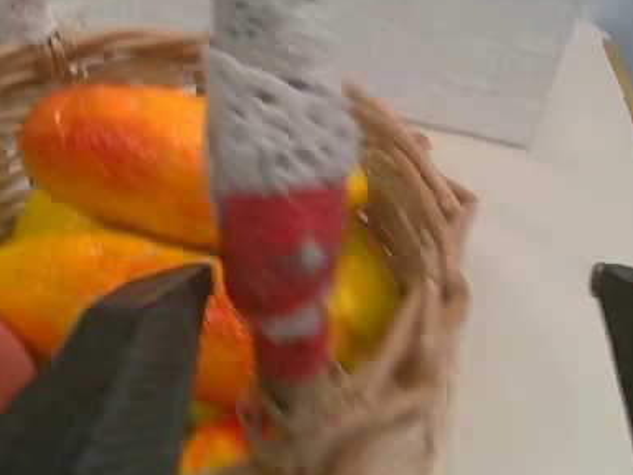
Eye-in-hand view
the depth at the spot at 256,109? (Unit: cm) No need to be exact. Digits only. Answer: 9
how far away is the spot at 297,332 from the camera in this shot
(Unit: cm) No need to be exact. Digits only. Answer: 10
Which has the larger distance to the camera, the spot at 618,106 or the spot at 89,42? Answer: spot at 618,106
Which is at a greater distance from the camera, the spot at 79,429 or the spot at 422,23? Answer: spot at 422,23
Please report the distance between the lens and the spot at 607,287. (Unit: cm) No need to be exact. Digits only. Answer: 9
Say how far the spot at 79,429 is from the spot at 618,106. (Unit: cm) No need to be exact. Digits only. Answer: 51
